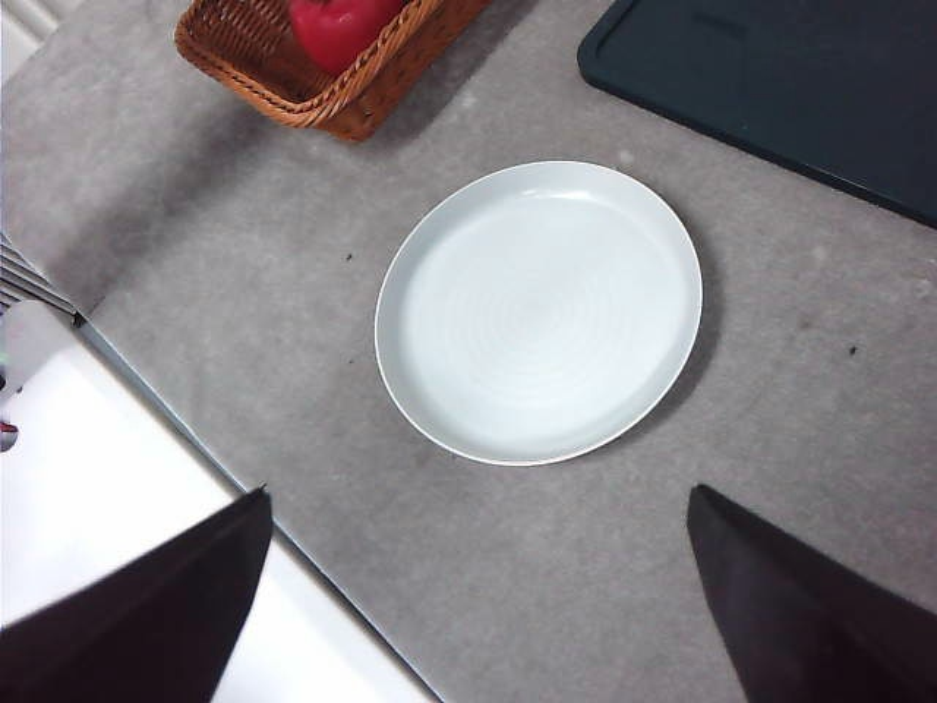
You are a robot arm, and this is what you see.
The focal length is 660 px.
<question>I'm about to grab the plate. How wide is it?
A. 532 millimetres B. 185 millimetres C. 374 millimetres D. 263 millimetres</question>
<answer>B</answer>
<question>The plate is how far from the camera?
A. 405 millimetres B. 226 millimetres</question>
<answer>A</answer>
<question>What's the distance to the tomato from the camera position?
A. 445 millimetres B. 225 millimetres</question>
<answer>A</answer>
